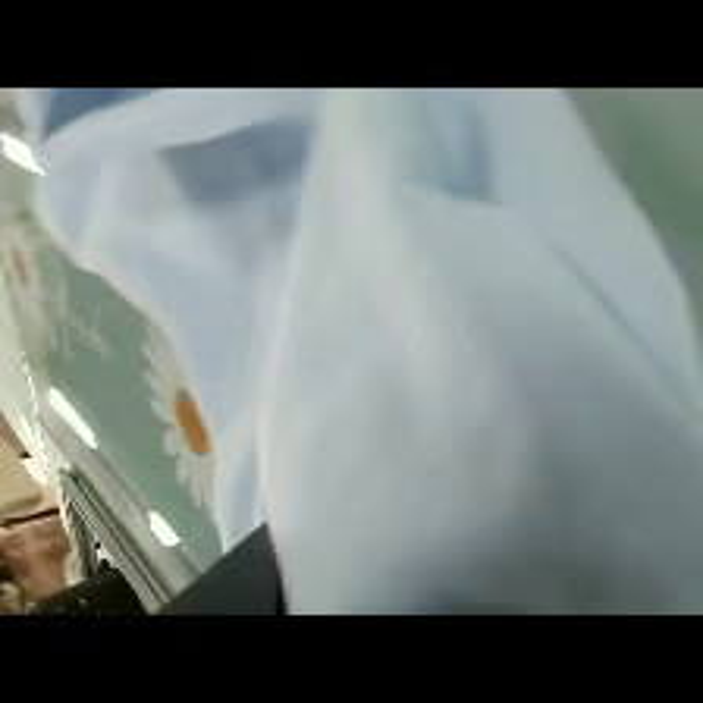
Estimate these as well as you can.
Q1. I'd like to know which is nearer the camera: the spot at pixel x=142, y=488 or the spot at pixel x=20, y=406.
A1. the spot at pixel x=142, y=488

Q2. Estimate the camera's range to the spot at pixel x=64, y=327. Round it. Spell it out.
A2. fifty-six centimetres

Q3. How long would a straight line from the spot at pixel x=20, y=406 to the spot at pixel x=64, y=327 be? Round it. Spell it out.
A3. twenty-two centimetres

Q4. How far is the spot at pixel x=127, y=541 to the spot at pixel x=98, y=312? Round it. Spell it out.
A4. twenty-one centimetres

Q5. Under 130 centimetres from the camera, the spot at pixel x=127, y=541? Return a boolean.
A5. true

